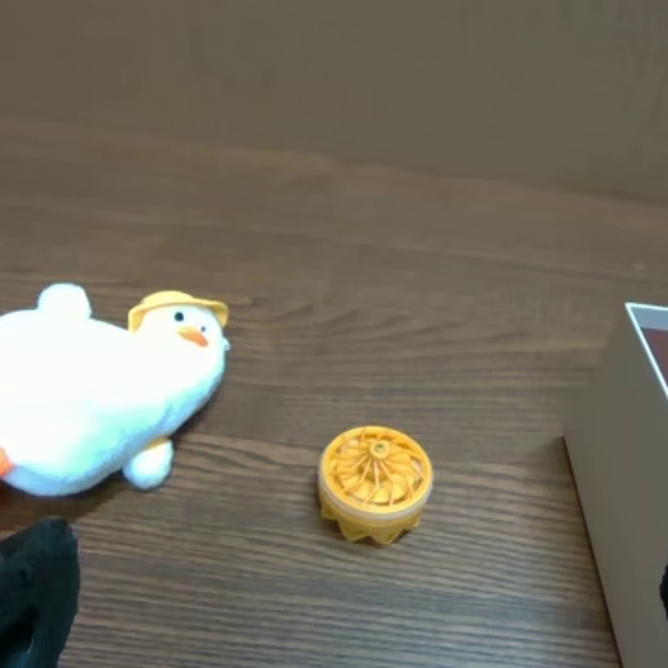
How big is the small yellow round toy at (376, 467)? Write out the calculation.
True size: about 5.4 cm
Endpoints: (376, 427), (376, 540)
Size in the image = 540 - 427 = 113 px
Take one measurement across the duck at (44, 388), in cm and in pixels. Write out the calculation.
True size: about 7.9 cm
Endpoints: (18, 310), (79, 490)
Size in the image = sqrt((79 - 18)^2 + (490 - 310)^2) = 190 px
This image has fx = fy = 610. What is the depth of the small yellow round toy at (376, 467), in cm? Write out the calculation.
Depth = focal length * true size / size in the image = 610 * 5.4 / 113 = 29.2 cm
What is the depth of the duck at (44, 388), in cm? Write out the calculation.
Depth = focal length * true size / size in the image = 610 * 7.9 / 190 = 25.4 cm
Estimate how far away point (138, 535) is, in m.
0.259
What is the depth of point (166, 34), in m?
0.529
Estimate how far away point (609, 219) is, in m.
0.563
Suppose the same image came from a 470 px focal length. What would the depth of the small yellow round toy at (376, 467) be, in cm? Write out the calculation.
Depth = focal length * true size / size in the image = 470 * 5.4 / 113 = 22.5 cm
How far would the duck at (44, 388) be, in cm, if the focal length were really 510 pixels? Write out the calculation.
Depth = focal length * true size / size in the image = 510 * 7.9 / 190 = 21.2 cm
